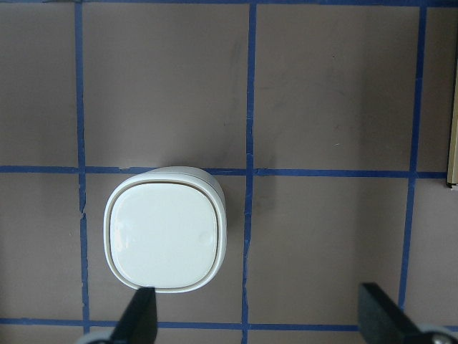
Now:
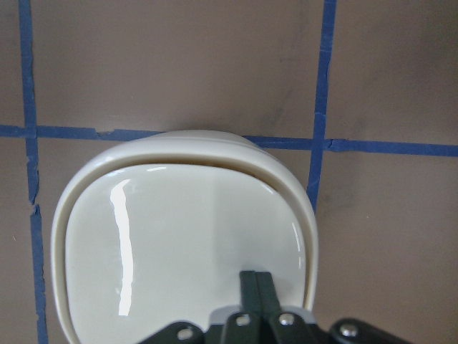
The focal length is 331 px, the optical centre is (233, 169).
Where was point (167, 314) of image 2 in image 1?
[157, 256]
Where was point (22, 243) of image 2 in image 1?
[74, 237]
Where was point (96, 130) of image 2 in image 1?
[120, 168]
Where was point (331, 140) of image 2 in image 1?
[257, 169]
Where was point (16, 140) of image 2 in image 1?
[73, 175]
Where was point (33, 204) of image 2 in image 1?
[82, 213]
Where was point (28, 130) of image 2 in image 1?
[80, 169]
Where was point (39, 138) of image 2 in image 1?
[86, 174]
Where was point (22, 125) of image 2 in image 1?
[77, 166]
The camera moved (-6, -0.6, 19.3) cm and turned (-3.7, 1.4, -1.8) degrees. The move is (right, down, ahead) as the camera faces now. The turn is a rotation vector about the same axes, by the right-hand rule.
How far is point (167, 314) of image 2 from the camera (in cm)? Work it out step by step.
Same point in image 1: (157, 256)
Lens distortion: small
Corrected for the turn = (157, 256) rotated by (3.7, -1.4, 1.8) degrees = (147, 231)
Shift in y = 231 - 314 = -83 px
Pixels from centre = 231 - 169 = 62 px
Depth = (focal length · move down - pixels from centre · move ahead) / shift = (331 · (-0.6) - 62 · 19.3) / (-83) = (-198.6 - 1196.6) / (-83) = -1395.2 / (-83) = 16.8 cm
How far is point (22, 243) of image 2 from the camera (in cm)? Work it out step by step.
Same point in image 1: (74, 237)
Lens distortion: small
Corrected for the turn = (74, 237) rotated by (3.7, -1.4, 1.8) degrees = (64, 211)
Shift in x = 64 - 22 = 42 px
Pixels from centre = 64 - 233 = -169 px
Depth = (focal length · move right - pixels from centre · move ahead) / shift = (331 · (-6) - (-169) · 19.3) / 42 = (-1986 - (-3261.7)) / 42 = 1275.7 / 42 = 30.4 cm
